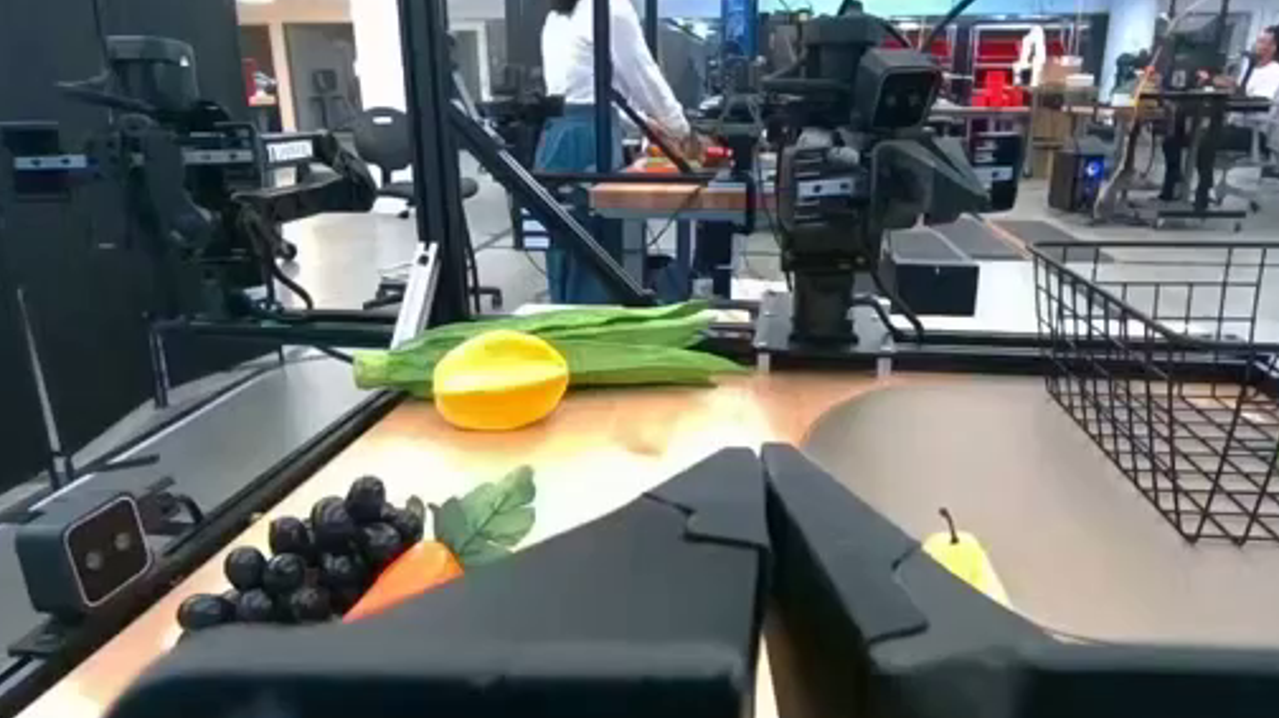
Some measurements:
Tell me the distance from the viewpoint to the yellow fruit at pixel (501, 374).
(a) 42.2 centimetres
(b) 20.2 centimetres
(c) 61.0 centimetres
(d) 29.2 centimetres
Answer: c
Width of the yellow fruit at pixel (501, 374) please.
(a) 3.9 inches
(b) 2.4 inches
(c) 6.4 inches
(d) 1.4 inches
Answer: a
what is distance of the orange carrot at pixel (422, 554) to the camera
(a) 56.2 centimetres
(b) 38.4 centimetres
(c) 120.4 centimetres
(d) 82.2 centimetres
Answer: b
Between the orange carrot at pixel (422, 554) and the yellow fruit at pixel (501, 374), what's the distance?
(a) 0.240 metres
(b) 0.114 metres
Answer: a
